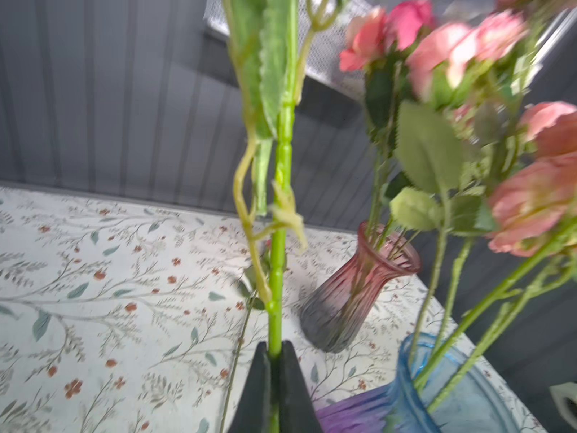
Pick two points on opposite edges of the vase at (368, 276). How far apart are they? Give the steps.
Physical size ≈ 22.2 cm
Edge pixels: (319, 348), (398, 235)
Apparent size = √((398 − 319)² + (348 − 235)²) = 138 px
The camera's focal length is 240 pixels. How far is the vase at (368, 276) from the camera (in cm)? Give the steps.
Distance = focal length × physical size / apparent size = 240 × 22.2 / 138 = 38.6 cm
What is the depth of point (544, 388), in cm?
54.8
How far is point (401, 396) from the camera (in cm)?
18.6
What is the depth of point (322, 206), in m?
0.755
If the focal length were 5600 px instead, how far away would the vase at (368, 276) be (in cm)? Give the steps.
Distance = focal length × physical size / apparent size = 5600 × 22.2 / 138 = 900.9 cm
